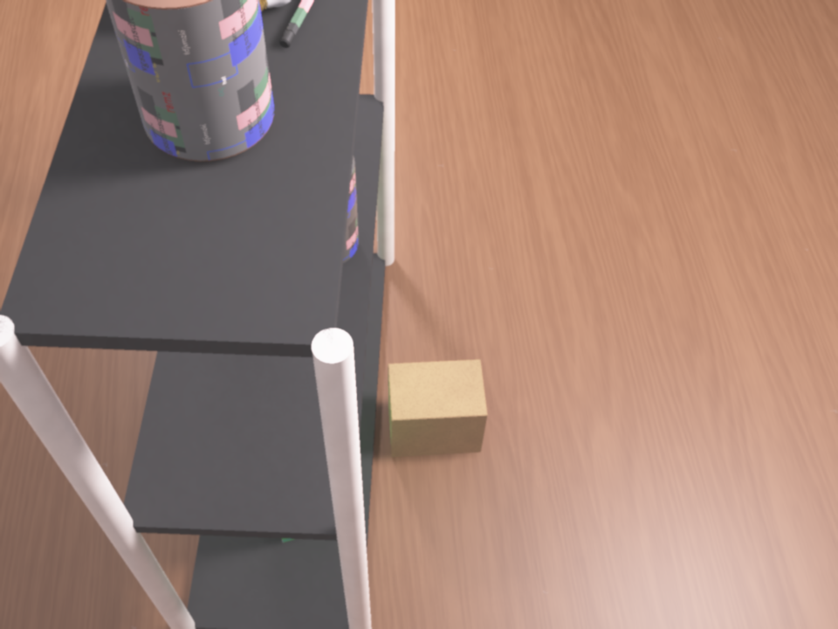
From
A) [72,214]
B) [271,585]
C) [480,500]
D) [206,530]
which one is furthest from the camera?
[480,500]

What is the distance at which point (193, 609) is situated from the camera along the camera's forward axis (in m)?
0.885

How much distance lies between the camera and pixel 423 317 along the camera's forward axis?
1.092 meters

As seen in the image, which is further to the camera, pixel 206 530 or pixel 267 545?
pixel 267 545

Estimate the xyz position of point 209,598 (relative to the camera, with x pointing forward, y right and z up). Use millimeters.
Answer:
(891, -199, -270)

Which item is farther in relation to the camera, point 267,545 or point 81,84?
point 267,545

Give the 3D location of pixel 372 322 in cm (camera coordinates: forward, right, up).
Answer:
(107.1, -5.3, -0.9)

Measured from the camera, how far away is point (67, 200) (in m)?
0.504

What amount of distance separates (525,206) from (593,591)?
493 mm

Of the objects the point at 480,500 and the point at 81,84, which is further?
the point at 480,500

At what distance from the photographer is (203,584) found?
0.898 m

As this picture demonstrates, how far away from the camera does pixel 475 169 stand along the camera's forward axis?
1224 mm

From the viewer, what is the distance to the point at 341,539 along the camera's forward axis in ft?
2.137

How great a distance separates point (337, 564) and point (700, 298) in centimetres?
53.2

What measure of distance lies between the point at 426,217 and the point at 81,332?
0.750 m

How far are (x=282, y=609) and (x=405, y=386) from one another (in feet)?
0.798

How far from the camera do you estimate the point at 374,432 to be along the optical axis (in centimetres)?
99.3

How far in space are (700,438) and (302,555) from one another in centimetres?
44.1

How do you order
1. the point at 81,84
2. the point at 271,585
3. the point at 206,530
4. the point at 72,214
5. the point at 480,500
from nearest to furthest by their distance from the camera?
the point at 72,214 → the point at 81,84 → the point at 206,530 → the point at 271,585 → the point at 480,500

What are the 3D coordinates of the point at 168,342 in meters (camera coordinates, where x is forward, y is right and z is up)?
(0.459, -0.123, -0.013)

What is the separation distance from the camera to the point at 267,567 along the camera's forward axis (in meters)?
0.909

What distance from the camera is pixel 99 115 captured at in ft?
1.774

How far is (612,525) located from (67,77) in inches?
37.09
